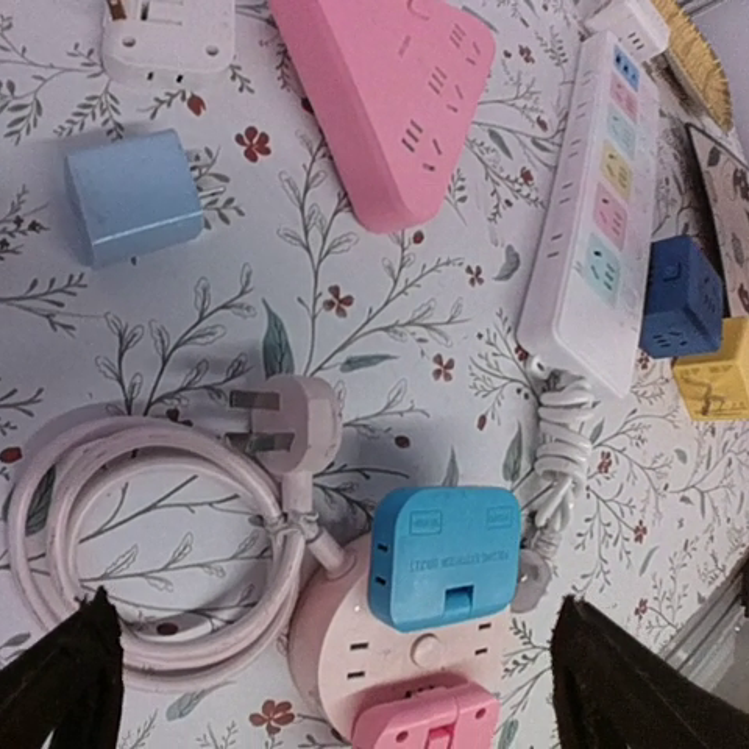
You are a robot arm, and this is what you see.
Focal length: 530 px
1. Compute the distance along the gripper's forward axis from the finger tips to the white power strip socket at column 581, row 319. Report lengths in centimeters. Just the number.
18.4
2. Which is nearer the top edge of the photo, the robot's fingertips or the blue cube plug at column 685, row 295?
the blue cube plug at column 685, row 295
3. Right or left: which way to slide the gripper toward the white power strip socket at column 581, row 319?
right
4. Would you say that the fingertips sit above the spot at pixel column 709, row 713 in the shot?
yes
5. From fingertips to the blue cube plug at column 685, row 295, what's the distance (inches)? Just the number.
11.7
